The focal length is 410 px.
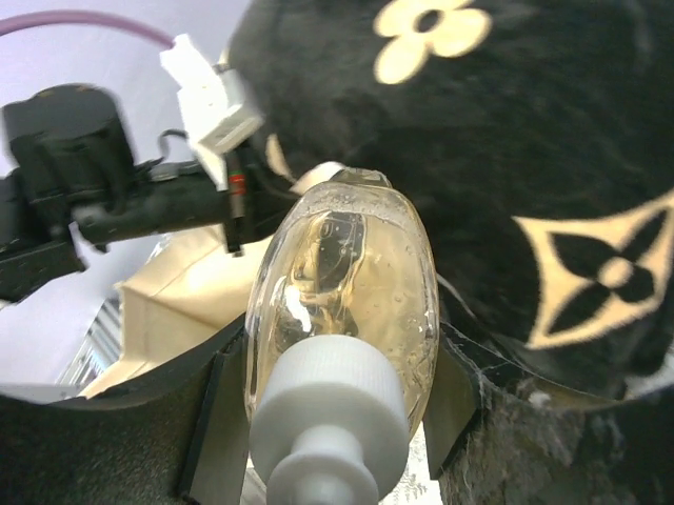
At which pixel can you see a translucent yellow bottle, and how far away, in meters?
(342, 284), 0.111 meters

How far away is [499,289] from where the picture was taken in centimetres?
34.1

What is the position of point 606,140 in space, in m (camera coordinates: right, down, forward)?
(0.193, -0.085, 0.297)

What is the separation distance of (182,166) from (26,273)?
133mm

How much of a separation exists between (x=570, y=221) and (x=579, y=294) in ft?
0.186

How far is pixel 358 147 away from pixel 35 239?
27.2 centimetres

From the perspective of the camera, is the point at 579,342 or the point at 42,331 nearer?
the point at 579,342

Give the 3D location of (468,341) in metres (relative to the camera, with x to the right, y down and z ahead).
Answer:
(0.032, 0.021, 0.104)

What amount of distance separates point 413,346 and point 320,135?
35.6cm

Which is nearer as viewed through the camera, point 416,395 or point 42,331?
point 416,395

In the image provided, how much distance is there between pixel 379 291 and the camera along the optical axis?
4.42 inches

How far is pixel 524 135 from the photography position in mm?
310

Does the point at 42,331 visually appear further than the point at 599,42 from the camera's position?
Yes

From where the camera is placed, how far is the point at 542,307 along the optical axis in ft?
1.059

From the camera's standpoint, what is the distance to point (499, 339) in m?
0.375

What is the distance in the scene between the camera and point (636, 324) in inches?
12.86

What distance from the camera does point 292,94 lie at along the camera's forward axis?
1.464 ft

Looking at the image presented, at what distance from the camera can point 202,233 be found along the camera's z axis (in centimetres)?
41.9
